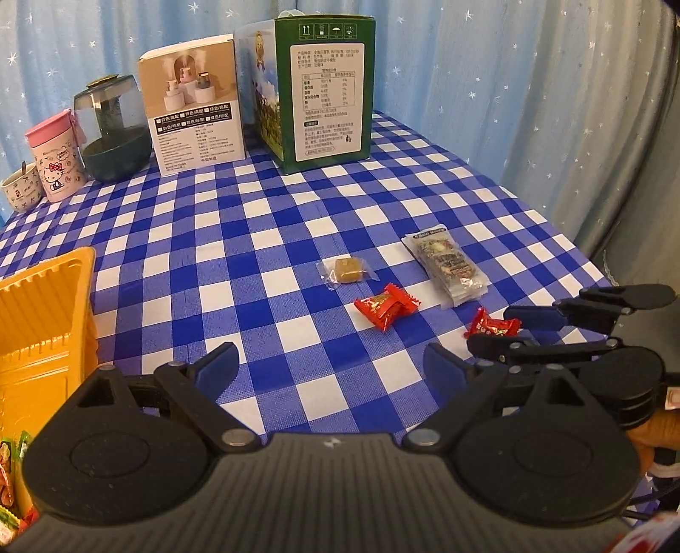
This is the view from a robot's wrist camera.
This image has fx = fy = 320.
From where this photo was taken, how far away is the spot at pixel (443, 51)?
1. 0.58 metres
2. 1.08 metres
1

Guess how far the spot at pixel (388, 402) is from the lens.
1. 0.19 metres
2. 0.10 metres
1

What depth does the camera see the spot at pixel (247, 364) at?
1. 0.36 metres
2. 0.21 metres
2

